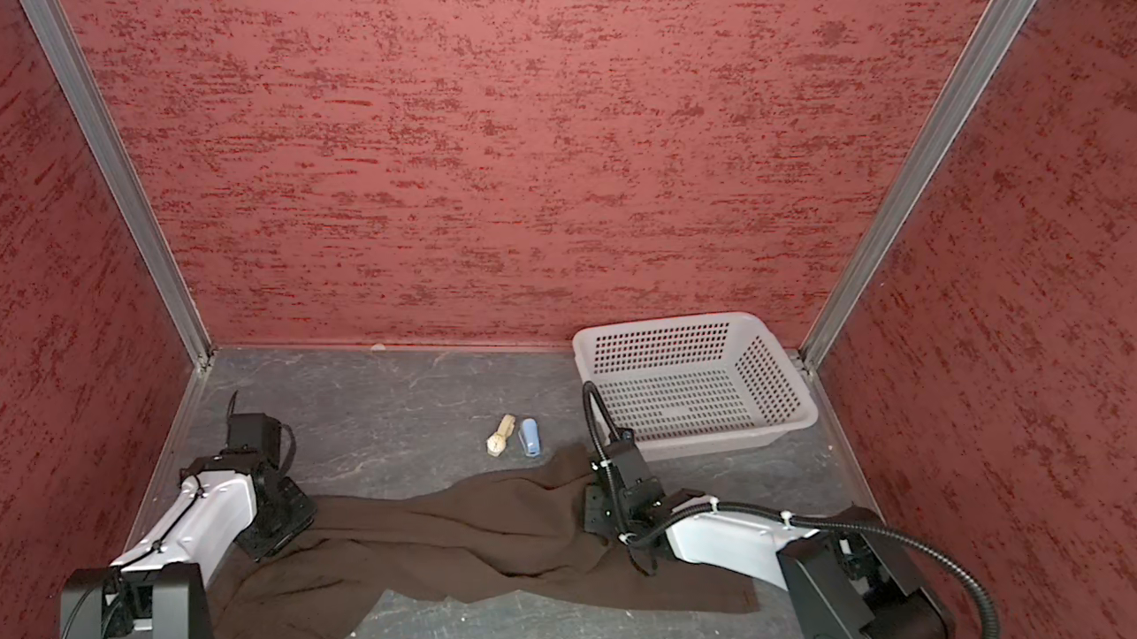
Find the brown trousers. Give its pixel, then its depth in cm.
(519, 528), 96.4 cm
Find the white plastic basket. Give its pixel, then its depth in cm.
(686, 386), 117.9 cm
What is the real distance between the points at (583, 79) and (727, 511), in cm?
60.7
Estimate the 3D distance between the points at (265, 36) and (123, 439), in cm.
63.7
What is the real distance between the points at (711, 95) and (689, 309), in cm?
39.4
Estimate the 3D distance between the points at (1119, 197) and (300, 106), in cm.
97.9
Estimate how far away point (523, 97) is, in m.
0.89
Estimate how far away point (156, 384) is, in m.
1.12
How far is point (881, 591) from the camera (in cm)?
52.1
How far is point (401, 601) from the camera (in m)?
0.91
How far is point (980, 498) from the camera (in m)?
0.86
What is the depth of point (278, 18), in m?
0.82
